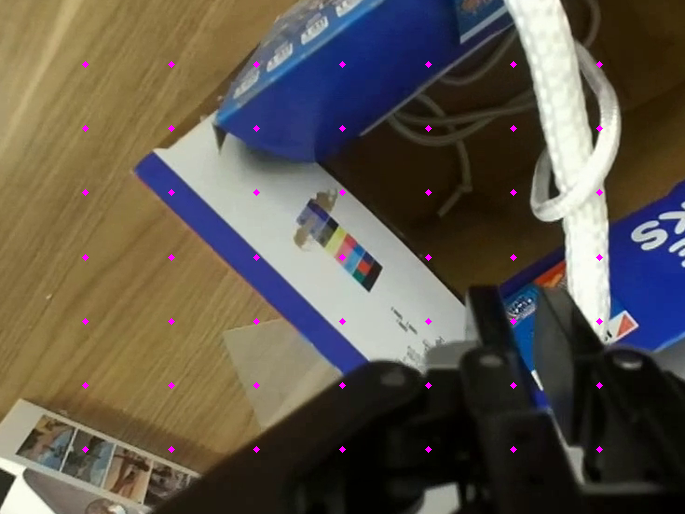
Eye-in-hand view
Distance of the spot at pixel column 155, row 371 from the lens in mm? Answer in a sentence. The photo places the spot at pixel column 155, row 371 at a depth of 541 millimetres.
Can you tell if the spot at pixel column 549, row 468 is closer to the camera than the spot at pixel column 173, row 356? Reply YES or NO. YES
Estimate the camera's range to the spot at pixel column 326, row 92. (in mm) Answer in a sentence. The depth of the spot at pixel column 326, row 92 is 226 millimetres.
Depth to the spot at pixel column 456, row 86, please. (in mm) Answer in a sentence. The photo places the spot at pixel column 456, row 86 at a depth of 433 millimetres.
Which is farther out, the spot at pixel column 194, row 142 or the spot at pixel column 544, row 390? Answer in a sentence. Depth comparison of the spot at pixel column 194, row 142 and the spot at pixel column 544, row 390: the farther is the spot at pixel column 194, row 142.
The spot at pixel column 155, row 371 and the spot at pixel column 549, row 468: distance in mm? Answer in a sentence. The real-world distance between the spot at pixel column 155, row 371 and the spot at pixel column 549, row 468 is approximately 486 millimetres.
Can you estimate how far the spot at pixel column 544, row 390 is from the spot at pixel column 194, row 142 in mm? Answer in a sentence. Measured point to point, the spot at pixel column 194, row 142 and the spot at pixel column 544, row 390 are 143 millimetres apart.
